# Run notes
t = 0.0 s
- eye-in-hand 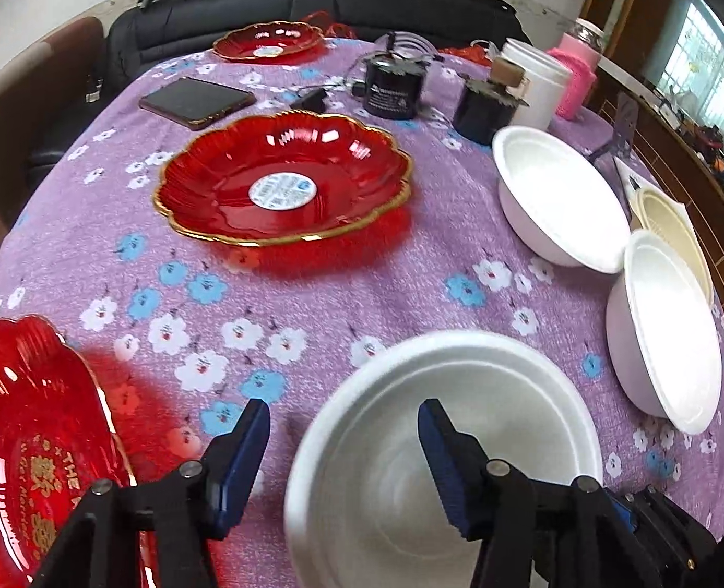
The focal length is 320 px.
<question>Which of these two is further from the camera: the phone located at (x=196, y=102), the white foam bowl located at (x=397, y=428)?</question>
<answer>phone</answer>
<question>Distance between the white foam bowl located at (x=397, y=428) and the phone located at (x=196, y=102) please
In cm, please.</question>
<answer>35.5</answer>
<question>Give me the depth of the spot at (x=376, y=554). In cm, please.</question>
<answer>10.2</answer>
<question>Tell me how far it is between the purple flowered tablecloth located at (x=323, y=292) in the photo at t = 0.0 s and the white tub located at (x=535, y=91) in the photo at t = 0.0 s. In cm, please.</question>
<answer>31.7</answer>
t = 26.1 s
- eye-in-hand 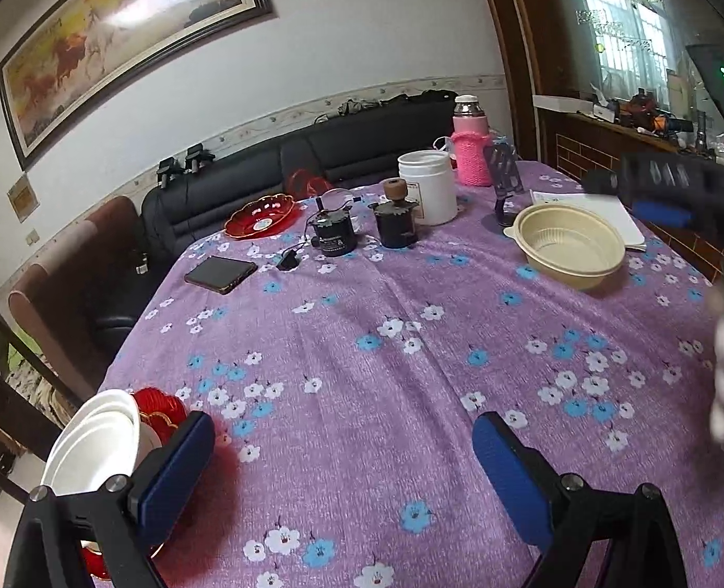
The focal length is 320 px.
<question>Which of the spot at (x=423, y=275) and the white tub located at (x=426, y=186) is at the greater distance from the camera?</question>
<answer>white tub located at (x=426, y=186)</answer>
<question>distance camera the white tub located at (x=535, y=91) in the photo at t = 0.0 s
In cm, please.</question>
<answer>25.8</answer>
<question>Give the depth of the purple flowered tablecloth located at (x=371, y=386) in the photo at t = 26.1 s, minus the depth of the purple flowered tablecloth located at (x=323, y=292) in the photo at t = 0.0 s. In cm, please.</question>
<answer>10.4</answer>
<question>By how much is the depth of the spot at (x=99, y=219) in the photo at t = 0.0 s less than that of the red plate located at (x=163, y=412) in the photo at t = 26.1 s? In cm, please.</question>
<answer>6.9</answer>
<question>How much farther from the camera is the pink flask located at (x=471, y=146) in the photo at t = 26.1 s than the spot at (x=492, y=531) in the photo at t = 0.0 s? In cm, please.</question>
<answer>48.8</answer>
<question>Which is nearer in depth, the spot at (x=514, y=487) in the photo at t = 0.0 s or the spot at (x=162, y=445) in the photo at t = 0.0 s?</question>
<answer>spot at (x=514, y=487) in the photo at t = 0.0 s</answer>
